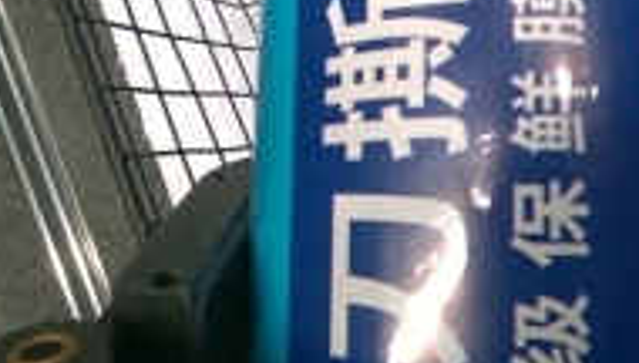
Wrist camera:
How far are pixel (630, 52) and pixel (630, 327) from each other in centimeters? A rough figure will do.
2 centimeters
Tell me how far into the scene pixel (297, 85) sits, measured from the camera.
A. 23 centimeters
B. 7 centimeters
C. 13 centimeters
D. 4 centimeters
B
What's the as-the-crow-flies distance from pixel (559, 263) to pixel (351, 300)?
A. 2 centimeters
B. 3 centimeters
A
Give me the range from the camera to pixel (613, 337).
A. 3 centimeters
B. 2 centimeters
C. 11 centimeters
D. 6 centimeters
D
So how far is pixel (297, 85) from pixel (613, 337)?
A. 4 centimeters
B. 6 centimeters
A
